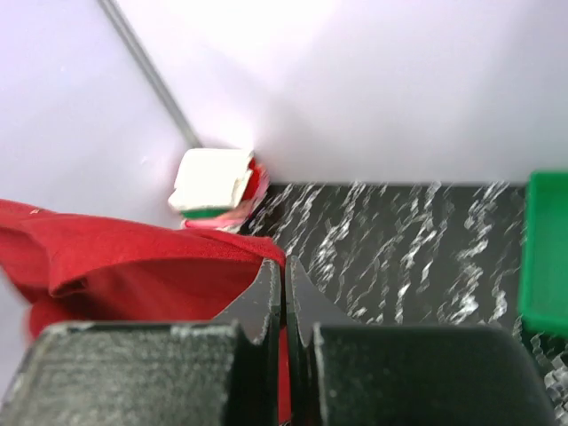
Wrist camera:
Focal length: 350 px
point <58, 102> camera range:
0.861m.
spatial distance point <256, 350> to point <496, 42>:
0.780m.
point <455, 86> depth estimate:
0.720m.
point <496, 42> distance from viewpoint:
0.631m.
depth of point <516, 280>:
0.660m.
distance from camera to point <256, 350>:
0.043m.
